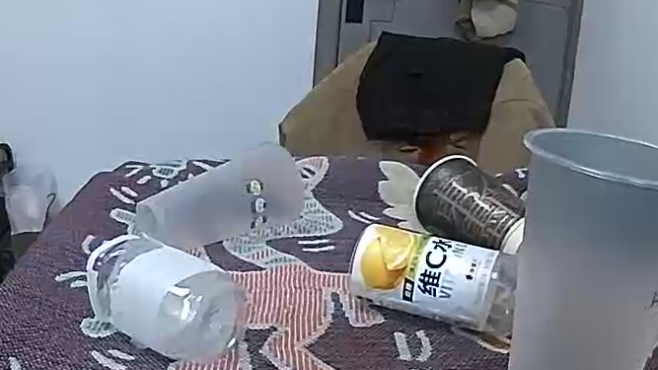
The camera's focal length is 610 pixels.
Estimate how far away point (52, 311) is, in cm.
39.3
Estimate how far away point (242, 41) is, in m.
1.806
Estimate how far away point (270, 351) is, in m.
0.410
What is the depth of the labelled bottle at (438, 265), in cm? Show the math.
Real span: about 6.1 cm
Edges: (426, 317), (445, 238)
Span in the image = sqrt((445 - 426)^2 + (317 - 238)^2) = 81 px
Distance from the camera = focal length * real span / span in the image = 610 * 6.1 / 81 = 45.9 cm
